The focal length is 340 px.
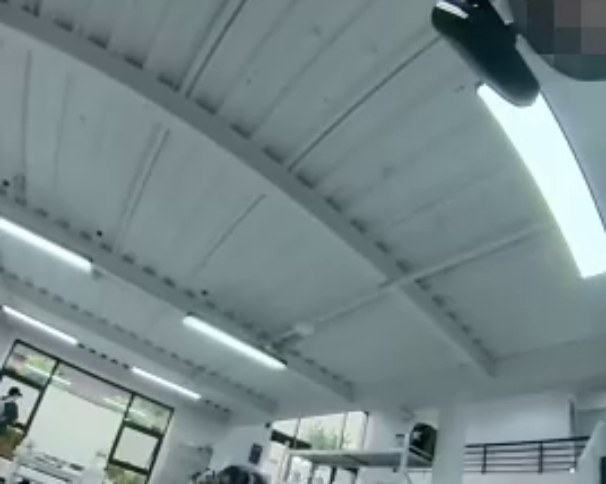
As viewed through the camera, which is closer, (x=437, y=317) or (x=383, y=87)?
(x=383, y=87)

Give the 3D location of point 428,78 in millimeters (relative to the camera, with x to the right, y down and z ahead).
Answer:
(593, -823, 1698)

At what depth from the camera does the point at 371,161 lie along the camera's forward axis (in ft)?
6.865

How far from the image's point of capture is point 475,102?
5.586 feet

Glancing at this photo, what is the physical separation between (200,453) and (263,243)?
4.029 meters

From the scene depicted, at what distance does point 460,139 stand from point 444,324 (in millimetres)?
1500

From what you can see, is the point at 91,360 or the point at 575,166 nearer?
the point at 575,166

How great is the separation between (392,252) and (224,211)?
1.256 metres

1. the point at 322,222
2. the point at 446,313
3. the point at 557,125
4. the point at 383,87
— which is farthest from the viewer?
the point at 446,313

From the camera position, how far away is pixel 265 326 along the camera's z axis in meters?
3.668

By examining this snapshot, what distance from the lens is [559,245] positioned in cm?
208.1

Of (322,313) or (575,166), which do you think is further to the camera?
(322,313)

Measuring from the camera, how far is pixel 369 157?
2071 mm

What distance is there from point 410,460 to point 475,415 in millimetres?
6093

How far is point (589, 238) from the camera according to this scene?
4.889ft

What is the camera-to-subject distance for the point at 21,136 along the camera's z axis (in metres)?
2.329

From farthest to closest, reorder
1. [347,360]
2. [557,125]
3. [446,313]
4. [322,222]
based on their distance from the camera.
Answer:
[347,360], [446,313], [322,222], [557,125]

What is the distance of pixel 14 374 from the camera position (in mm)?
4055

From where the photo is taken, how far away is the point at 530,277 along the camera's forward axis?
91.57 inches

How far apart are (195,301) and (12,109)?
237.5 centimetres

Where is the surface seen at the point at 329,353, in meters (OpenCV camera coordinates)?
(0.314, 1.275, 3.834)

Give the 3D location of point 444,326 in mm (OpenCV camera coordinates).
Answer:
(1170, 635, 2668)

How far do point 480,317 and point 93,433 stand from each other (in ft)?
17.635
